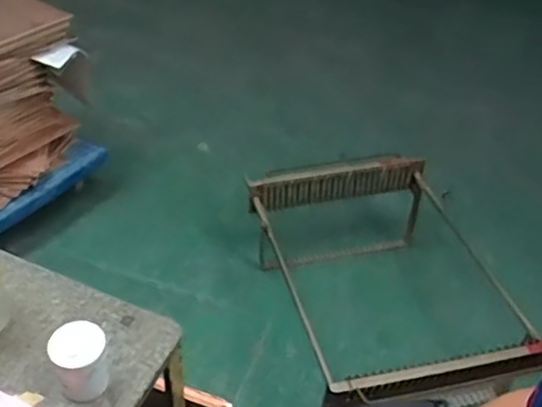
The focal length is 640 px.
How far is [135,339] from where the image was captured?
0.713 metres

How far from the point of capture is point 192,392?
2.728 ft

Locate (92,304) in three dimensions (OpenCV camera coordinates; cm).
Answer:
(-21.2, 12.0, 74.7)

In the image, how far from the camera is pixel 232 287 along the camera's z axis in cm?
143.6

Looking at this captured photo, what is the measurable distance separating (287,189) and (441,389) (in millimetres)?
533

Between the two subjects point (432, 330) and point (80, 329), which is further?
point (432, 330)

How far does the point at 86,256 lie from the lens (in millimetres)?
1472

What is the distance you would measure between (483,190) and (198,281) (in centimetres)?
65.5

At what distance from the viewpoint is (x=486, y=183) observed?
1.449m

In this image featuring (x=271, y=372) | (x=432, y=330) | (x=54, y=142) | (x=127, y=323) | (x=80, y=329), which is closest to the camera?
(x=80, y=329)

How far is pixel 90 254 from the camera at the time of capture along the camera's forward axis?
1478mm

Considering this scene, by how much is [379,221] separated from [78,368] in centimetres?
99.1

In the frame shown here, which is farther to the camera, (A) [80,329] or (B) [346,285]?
(B) [346,285]

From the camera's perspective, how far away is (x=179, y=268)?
146.0cm

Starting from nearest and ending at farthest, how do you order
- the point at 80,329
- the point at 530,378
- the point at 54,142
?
the point at 80,329, the point at 530,378, the point at 54,142

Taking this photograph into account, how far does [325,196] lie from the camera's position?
144.9 centimetres

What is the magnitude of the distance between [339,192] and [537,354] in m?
0.526

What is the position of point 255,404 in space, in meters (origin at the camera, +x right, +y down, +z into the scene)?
(-0.030, 0.360, 1.161)

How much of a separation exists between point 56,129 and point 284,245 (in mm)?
620

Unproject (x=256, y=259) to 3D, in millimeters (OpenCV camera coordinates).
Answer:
(-36, 131, 1510)

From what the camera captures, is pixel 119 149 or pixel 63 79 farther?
pixel 119 149

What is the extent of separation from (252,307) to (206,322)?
0.118 m

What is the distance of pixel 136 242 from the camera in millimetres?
1513
